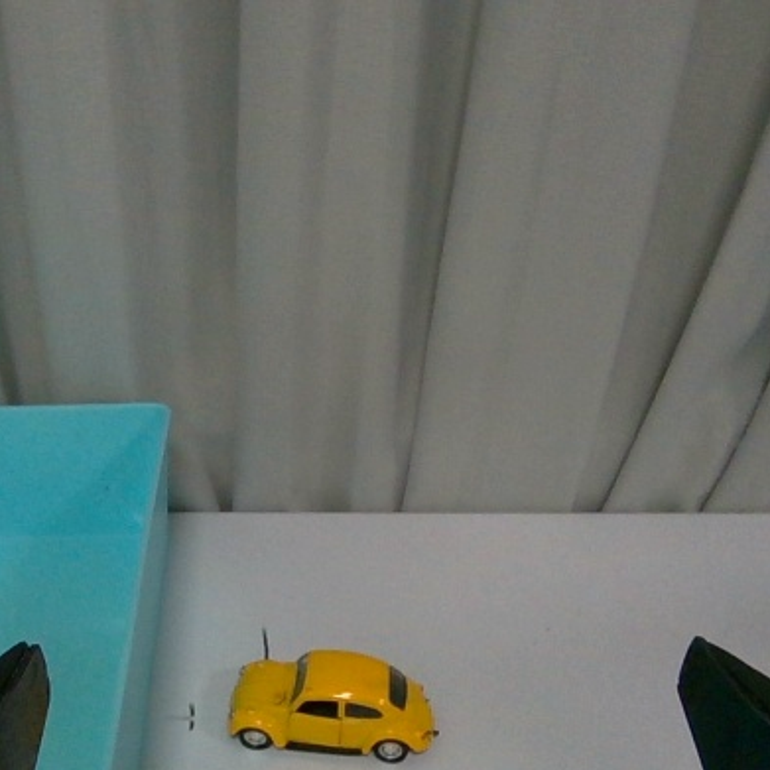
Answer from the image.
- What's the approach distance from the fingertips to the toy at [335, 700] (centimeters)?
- The forward offset of the toy at [335, 700] from the gripper's fingertips along the gripper's axis is 20.6 centimeters.
